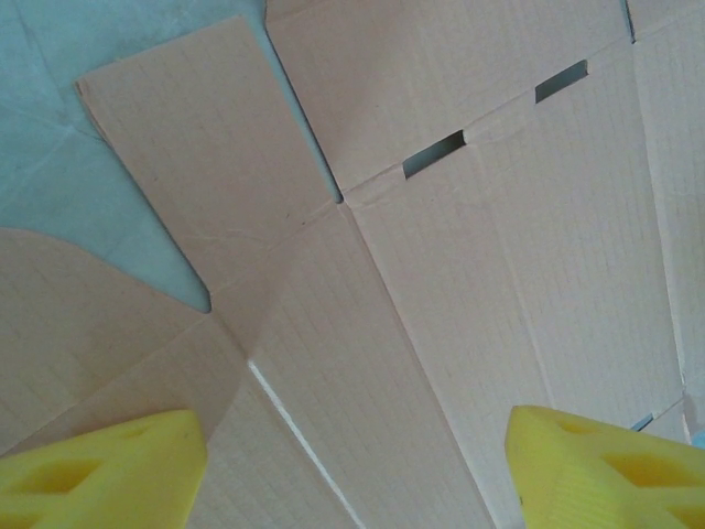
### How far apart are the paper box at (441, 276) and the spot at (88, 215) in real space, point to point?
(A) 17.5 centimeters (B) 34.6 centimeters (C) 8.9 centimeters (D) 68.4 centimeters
(C)

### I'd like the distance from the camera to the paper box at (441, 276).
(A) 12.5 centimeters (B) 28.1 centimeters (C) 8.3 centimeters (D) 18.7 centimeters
(A)

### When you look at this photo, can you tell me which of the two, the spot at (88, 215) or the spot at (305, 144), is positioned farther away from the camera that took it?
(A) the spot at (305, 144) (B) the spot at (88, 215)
(A)

